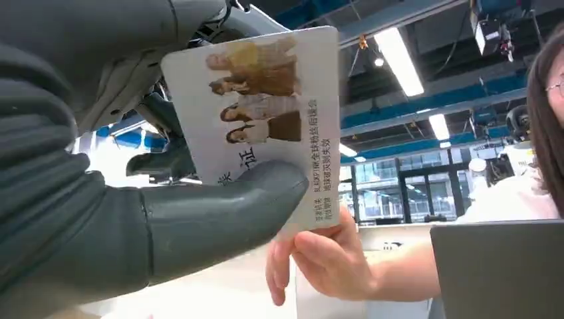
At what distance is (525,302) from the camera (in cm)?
17.8

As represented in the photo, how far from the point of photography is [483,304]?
19.0 cm

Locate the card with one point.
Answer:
(266,100)
